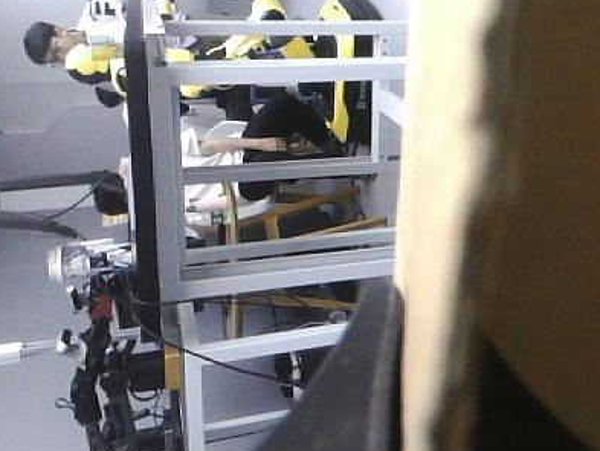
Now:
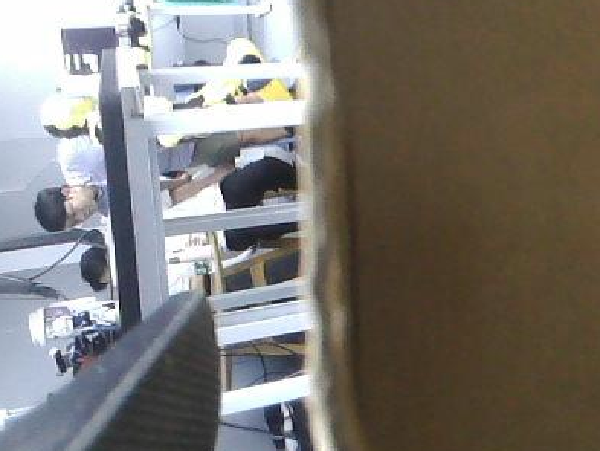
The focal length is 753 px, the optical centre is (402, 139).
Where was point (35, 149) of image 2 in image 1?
[58, 92]
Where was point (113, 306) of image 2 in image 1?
[130, 249]
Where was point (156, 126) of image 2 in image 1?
[179, 74]
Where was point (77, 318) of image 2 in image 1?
[94, 258]
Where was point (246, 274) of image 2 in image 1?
[260, 226]
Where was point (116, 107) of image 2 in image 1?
[141, 54]
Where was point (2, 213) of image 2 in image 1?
[23, 153]
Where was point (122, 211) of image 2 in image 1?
[143, 157]
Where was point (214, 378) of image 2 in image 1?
on the gripper
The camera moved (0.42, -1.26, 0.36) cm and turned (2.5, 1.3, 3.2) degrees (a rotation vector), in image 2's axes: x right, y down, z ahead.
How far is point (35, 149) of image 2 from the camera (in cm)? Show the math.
Same point in image 1: (58, 92)
Lens distortion: small
Without the rotation = (58, 92) rotated by (-2.5, -1.3, -3.2) degrees = (36, 144)
Parallax in y = 144 - 149 = -5 px, too small to triangulate
Estimated depth ≈ 545.8 cm
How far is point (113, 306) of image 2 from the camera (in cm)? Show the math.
Same point in image 1: (130, 249)
Lens distortion: small
Without the rotation = (130, 249) rotated by (-2.5, -1.3, -3.2) degrees = (116, 300)
Parallax in y = 300 - 306 = -6 px, too small to triangulate
Estimated depth ≈ 179.8 cm
